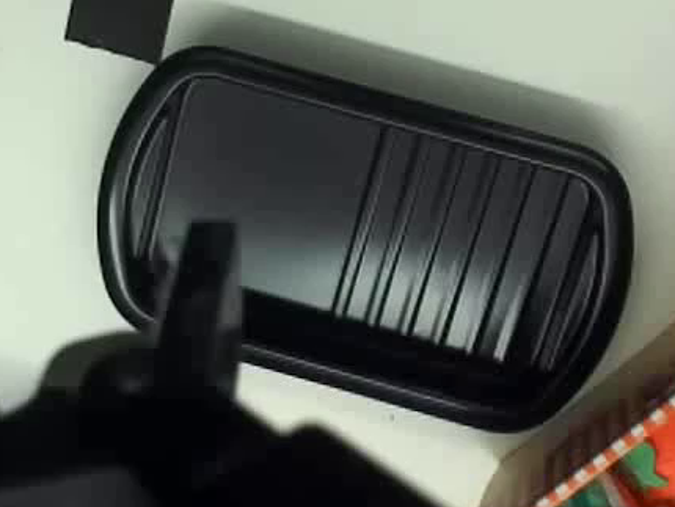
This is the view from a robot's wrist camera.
**Question:** Is the breadth of the black tray at column 432, row 222 smaller than 3 inches?
**Answer:** no

**Question:** Can you estimate how long the black tray at column 432, row 222 is?
**Answer:** About 10.2 inches, I think.

**Question:** depth from camera for the black tray at column 432, row 222
**Answer:** That's 22.9 inches.

